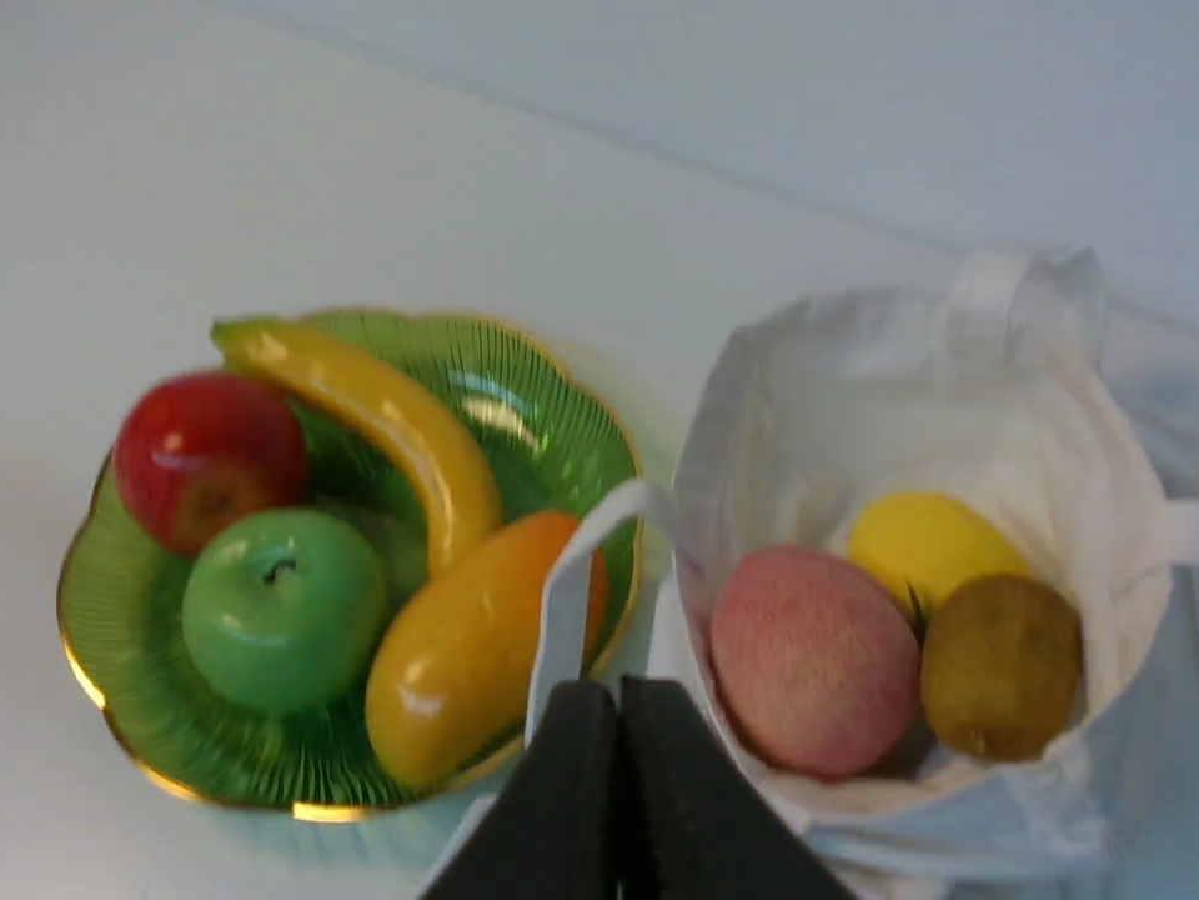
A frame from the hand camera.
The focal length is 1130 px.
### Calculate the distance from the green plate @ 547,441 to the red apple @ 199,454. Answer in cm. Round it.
Roughly 16 cm

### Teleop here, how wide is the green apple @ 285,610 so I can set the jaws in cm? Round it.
Roughly 8 cm

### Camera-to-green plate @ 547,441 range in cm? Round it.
Roughly 54 cm

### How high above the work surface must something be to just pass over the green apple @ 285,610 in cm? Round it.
Roughly 7 cm

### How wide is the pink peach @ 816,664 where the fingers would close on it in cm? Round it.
Roughly 7 cm

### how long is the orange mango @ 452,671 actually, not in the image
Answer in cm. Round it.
Roughly 10 cm

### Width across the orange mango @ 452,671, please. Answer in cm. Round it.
Roughly 6 cm

